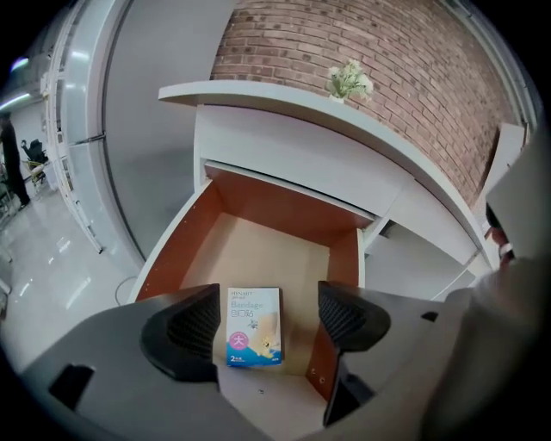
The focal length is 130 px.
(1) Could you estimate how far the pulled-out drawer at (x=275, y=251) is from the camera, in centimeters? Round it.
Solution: About 27 centimeters.
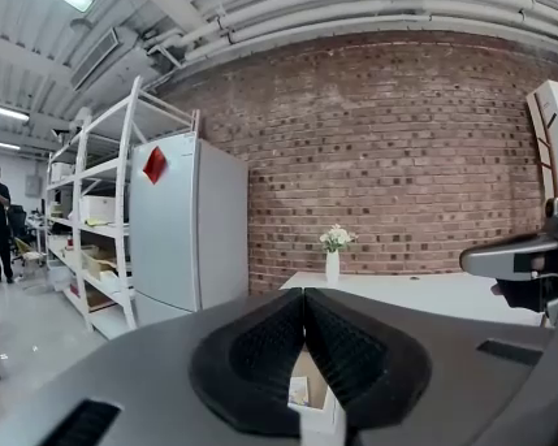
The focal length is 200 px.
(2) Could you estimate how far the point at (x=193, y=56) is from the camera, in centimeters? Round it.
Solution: About 131 centimeters.
